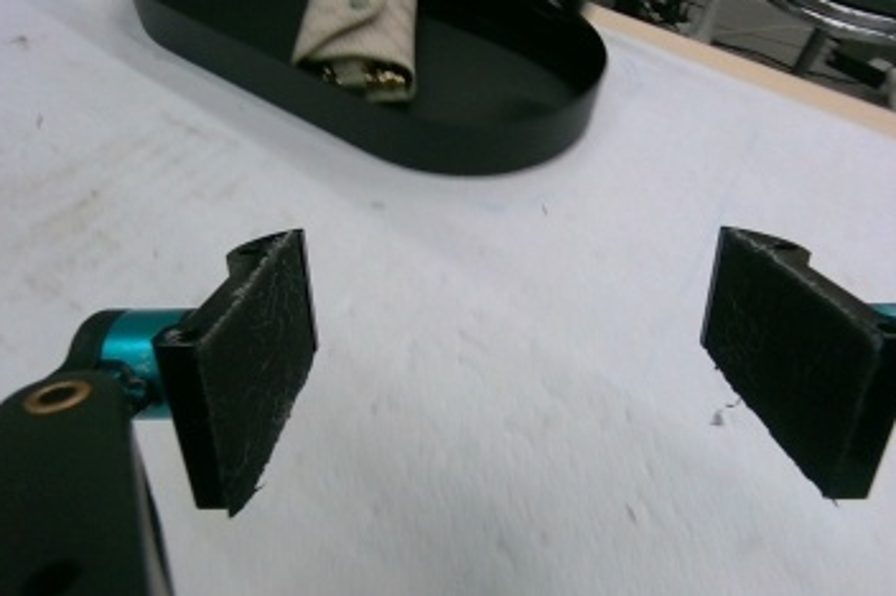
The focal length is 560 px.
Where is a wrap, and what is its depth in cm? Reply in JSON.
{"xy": [360, 36], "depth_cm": 28.4}
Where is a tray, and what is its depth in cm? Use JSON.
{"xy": [487, 141], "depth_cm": 24.7}
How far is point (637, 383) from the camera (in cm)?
19.8
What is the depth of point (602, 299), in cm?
22.2
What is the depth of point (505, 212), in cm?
25.0
